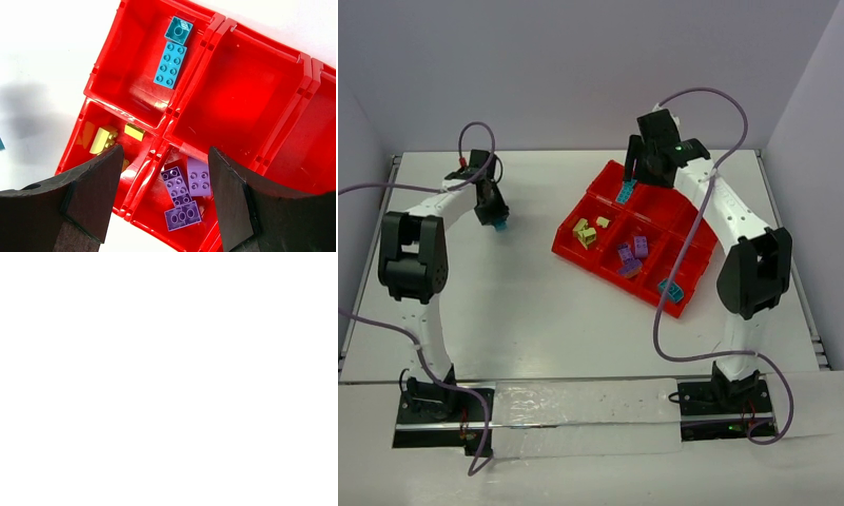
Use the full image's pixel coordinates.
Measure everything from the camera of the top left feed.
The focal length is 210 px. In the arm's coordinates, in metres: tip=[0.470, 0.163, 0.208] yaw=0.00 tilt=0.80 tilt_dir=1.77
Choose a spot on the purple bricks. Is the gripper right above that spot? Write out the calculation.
Purple bricks: at (183, 195)
Spot straight below the gripper: (193, 125)
Offset right in the picture ~ -0.014 m
Offset up in the picture ~ -0.111 m
Picture right, in the arm's axes = (cos(yaw), sin(yaw)) = (cos(0.00), sin(0.00)) = (1.000, 0.000)
Picture up, in the arm's axes = (-sin(yaw), cos(yaw)) = (0.000, 1.000)
Move = offset right * picture right + offset up * picture up = -0.014 * (1.000, 0.000) + (-0.111) * (0.000, 1.000) = (-0.014, -0.111) m
Target = tip + move = (0.470, 0.163) + (-0.014, -0.111) = (0.456, 0.052) m
Length of the move = sqrt((-0.014)**2 + (-0.111)**2) = 0.112 m
Lined up (within 0.02 m)? 0.112 >= 0.02, so no
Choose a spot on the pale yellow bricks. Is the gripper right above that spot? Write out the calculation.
Pale yellow bricks: at (105, 138)
Spot straight below the gripper: (193, 125)
Offset right in the picture ~ -0.137 m
Offset up in the picture ~ -0.020 m
Picture right, in the arm's axes = (cos(yaw), sin(yaw)) = (cos(0.00), sin(0.00)) = (1.000, 0.000)
Picture up, in the arm's axes = (-sin(yaw), cos(yaw)) = (0.000, 1.000)
Move = offset right * picture right + offset up * picture up = -0.137 * (1.000, 0.000) + (-0.020) * (0.000, 1.000) = (-0.137, -0.020) m
Target = tip + move = (0.470, 0.163) + (-0.137, -0.020) = (0.333, 0.143) m
Length of the move = sqrt((-0.137)**2 + (-0.020)**2) = 0.138 m
Lined up (within 0.02 m)? 0.138 >= 0.02, so no
